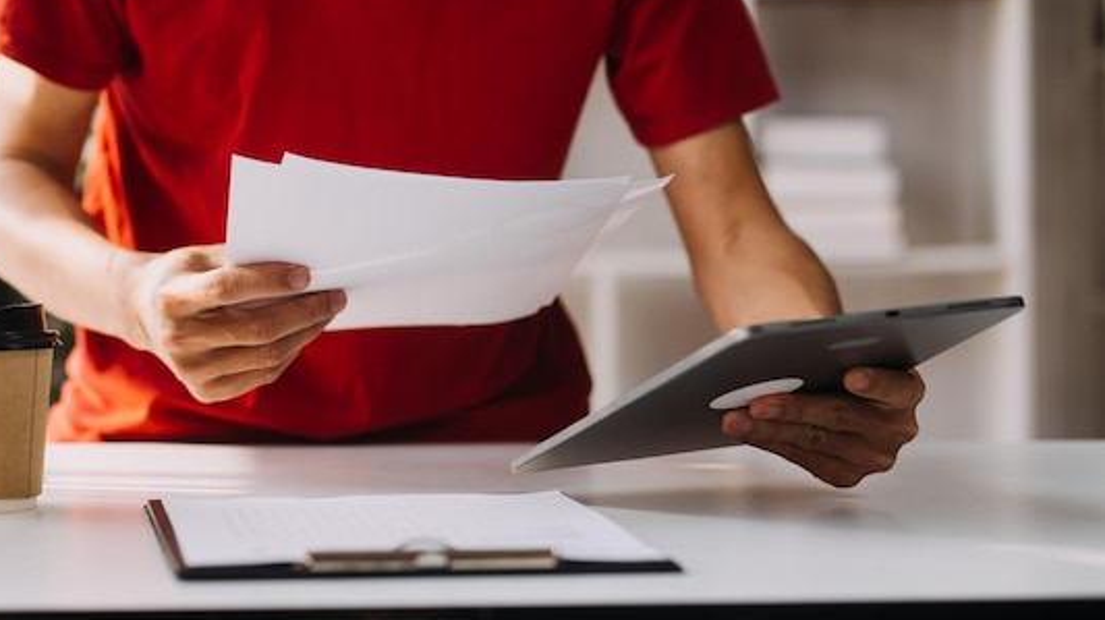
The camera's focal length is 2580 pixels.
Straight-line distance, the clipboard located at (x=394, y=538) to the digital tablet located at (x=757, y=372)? 0.9 ft
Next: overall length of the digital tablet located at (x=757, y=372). 1.0 ft
